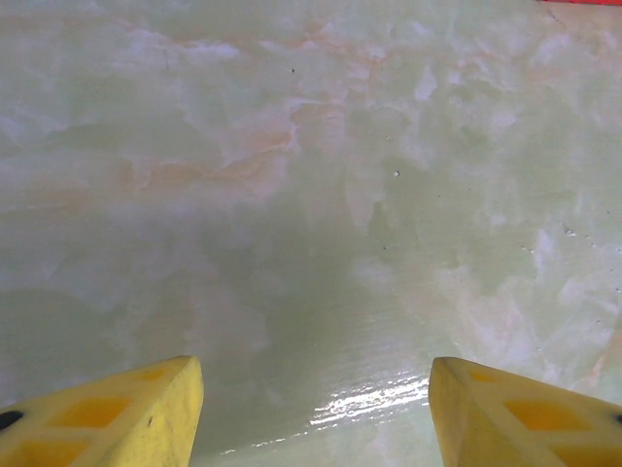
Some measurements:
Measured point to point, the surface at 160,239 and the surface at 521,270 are 14.2 cm apart.
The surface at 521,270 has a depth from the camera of 15.9 cm.
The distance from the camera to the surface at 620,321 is 17.0 cm.
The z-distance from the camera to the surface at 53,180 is 11.6 cm.
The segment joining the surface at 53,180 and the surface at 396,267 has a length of 11.8 cm.
